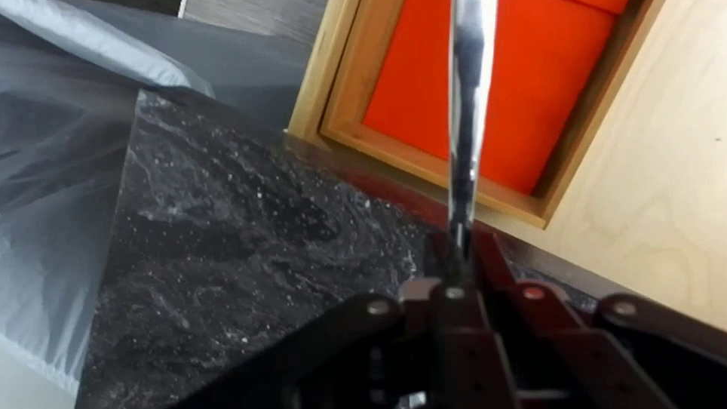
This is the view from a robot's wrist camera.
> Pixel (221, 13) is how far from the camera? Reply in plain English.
From the viewpoint of this photo, pixel (221, 13) is 121.1 cm away.
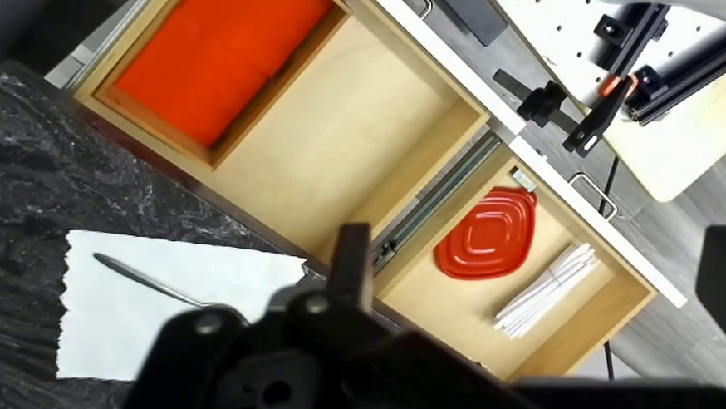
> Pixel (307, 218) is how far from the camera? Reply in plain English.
From the viewpoint of this photo, pixel (307, 218) is 87.8 cm away.
